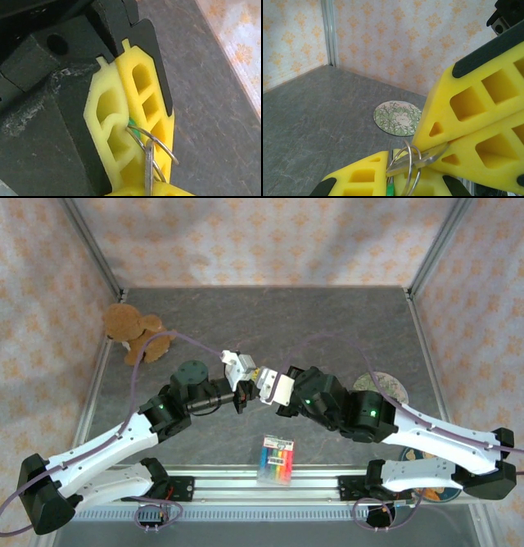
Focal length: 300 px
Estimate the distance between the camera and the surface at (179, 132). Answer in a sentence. The surface at (179, 132) sits 0.544 m from the camera.
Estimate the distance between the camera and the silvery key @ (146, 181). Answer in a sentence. The silvery key @ (146, 181) sits 0.085 m from the camera.
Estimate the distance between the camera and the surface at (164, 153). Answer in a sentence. The surface at (164, 153) sits 0.114 m from the camera.
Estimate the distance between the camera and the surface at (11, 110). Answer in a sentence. The surface at (11, 110) sits 0.084 m from the camera.
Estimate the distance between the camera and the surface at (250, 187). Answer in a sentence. The surface at (250, 187) sits 0.577 m from the camera.
